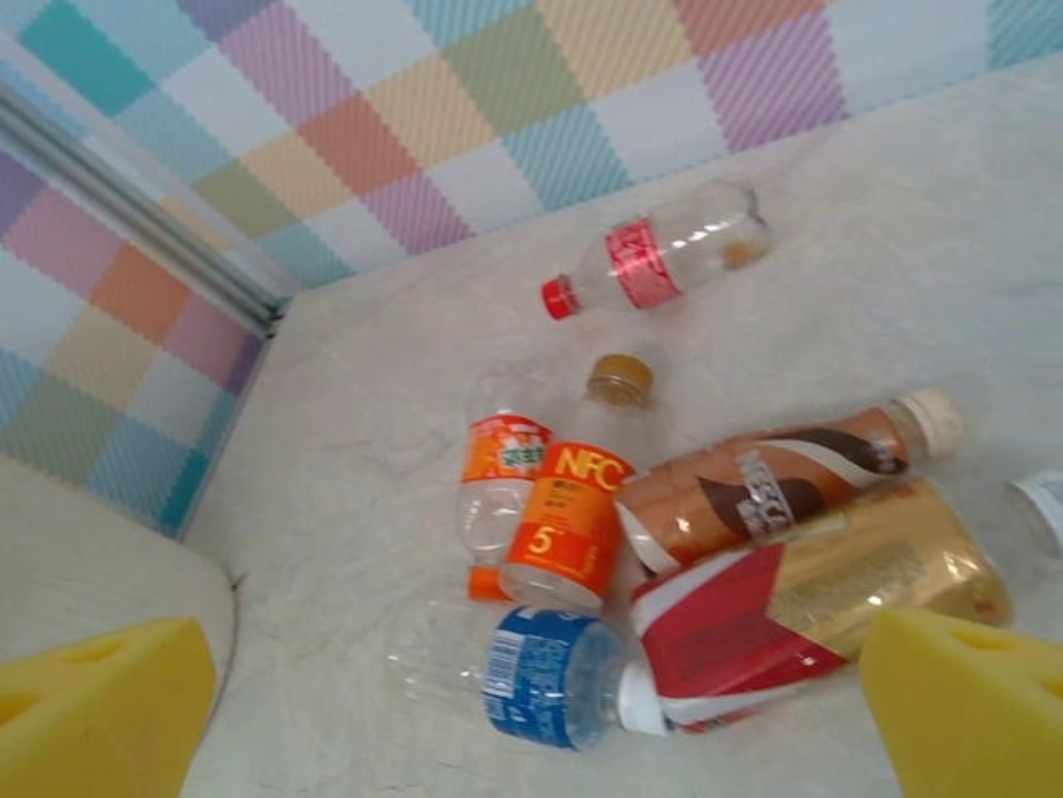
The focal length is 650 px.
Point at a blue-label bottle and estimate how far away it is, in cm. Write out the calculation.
Location: (538, 675)
Endpoints: (519, 736), (538, 608)
Size in pixels = √((538 - 519)² + (736 - 608)²) = 129 px
Real size ≈ 6.0 cm
Depth = focal length × real size / size in pixels = 650 × 6.0 / 129 = 30.2 cm
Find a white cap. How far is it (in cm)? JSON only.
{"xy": [1045, 497], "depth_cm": 24.8}
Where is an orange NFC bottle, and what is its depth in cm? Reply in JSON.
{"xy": [572, 514], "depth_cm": 34.7}
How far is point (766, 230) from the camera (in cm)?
42.3
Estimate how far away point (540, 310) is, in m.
0.539
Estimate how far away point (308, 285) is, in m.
0.805
